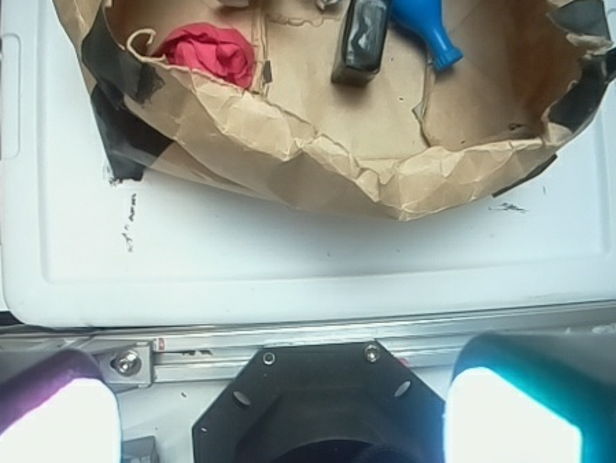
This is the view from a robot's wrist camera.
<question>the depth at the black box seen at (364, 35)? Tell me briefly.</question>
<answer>25.0 centimetres or so.</answer>
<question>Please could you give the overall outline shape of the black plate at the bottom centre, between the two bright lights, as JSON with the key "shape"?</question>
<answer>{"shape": "octagonal"}</answer>
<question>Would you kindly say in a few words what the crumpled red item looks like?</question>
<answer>A crumpled red cloth</answer>
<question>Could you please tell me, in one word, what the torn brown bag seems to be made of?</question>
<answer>Paper</answer>
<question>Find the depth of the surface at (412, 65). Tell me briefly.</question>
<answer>28.8 centimetres from the camera.</answer>
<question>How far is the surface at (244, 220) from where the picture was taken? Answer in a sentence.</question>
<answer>It's 27.3 centimetres away.</answer>
